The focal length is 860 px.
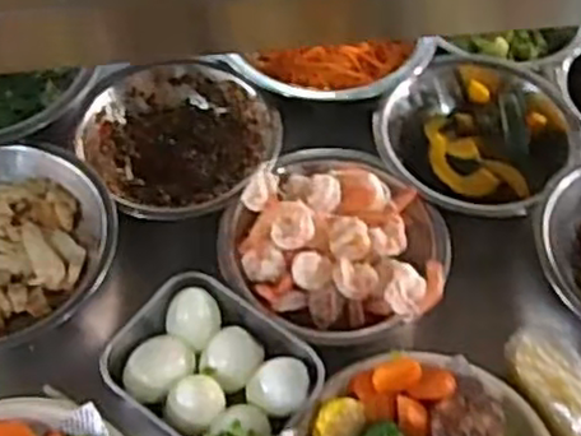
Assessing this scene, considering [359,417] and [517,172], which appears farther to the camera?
[517,172]

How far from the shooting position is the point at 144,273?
73.5cm

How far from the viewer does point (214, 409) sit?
0.586 metres

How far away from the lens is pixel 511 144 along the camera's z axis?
712 mm

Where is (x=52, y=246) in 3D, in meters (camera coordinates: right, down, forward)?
(-0.185, 0.022, 0.672)

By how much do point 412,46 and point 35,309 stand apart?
1.298 ft

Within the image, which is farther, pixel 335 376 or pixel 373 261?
pixel 373 261

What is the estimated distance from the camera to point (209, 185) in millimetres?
733

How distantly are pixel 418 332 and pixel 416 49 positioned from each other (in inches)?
9.97

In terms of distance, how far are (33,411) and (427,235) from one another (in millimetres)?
312

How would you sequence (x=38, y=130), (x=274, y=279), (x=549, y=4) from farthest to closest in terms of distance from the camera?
(x=549, y=4), (x=38, y=130), (x=274, y=279)

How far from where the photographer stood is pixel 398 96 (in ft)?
2.404

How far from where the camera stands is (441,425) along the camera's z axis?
0.563 meters

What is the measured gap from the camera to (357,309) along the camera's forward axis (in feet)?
2.109

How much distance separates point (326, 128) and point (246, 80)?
86mm

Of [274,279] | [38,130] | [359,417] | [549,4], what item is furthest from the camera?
[549,4]

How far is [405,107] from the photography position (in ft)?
2.410

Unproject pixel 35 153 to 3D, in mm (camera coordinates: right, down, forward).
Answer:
(-200, -50, 676)

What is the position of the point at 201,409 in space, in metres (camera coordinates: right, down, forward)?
(-0.060, 0.129, 0.583)

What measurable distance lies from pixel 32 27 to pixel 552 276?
48.0 centimetres

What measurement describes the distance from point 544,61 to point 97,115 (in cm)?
41.0

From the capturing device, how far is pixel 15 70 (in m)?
0.769

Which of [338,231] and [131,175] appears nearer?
[338,231]
